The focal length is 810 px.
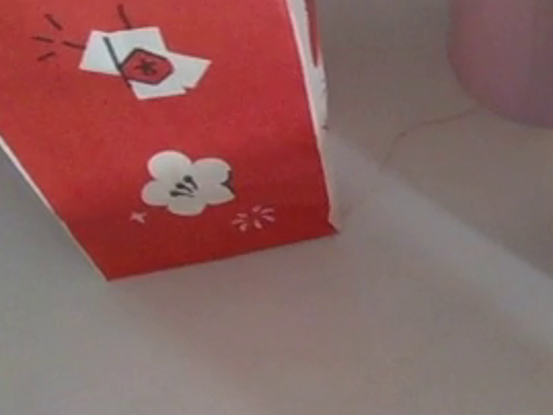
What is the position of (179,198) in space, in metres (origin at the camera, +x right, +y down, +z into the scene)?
(-0.038, -0.004, 0.325)

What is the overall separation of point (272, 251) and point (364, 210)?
0.150ft

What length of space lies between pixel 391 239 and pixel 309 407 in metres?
0.08

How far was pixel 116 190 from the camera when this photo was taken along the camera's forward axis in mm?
316

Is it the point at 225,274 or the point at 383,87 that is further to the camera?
the point at 383,87

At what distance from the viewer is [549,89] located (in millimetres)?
348

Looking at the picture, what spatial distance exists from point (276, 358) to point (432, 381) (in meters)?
0.07

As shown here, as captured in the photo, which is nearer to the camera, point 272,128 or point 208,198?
point 272,128

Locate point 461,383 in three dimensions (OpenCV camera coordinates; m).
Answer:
(0.073, 0.070, 0.317)

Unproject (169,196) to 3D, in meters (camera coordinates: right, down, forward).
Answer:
(-0.042, -0.004, 0.322)

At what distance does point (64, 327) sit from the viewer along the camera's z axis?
0.36 m

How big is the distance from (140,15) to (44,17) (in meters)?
0.03

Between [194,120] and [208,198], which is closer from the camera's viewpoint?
[194,120]

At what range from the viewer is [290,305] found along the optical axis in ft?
1.15

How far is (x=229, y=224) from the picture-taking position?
34.5cm

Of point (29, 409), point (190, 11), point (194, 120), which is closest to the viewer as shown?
point (190, 11)

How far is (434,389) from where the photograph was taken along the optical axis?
318 mm

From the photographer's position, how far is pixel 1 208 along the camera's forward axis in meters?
0.41

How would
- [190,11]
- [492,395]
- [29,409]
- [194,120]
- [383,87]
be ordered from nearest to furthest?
[190,11] < [194,120] < [492,395] < [29,409] < [383,87]

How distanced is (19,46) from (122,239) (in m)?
0.12

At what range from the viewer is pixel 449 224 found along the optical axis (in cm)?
35.4

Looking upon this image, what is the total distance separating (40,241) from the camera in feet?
1.28

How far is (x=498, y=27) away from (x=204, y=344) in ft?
0.60
